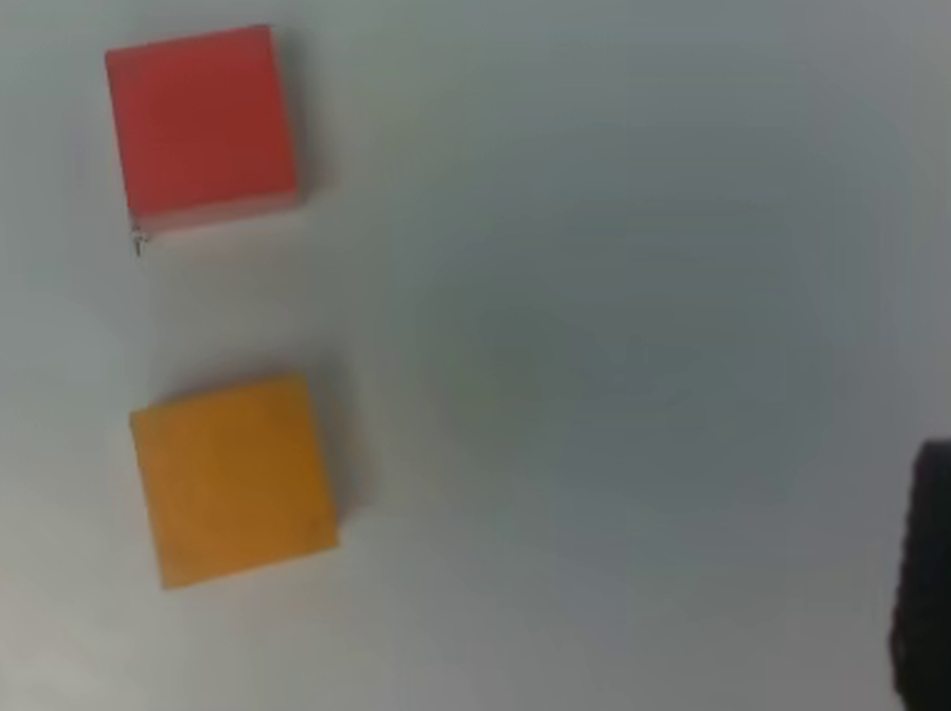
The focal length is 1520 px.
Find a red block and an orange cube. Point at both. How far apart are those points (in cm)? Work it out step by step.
Red block: pixel (198, 103), depth ≈ 36.7 cm
Orange cube: pixel (233, 460), depth ≈ 35.1 cm
Offset across the image ≈ 8.3 cm
Depth offset = 36.7 − 35.1 = 1.6 cm
Straight-line distance = √(offset across the image² + depth offset²) = √(8.3² + 1.6²) = 8.5 cm
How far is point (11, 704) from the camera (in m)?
0.377
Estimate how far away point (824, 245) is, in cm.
41.1
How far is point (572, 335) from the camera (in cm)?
40.3
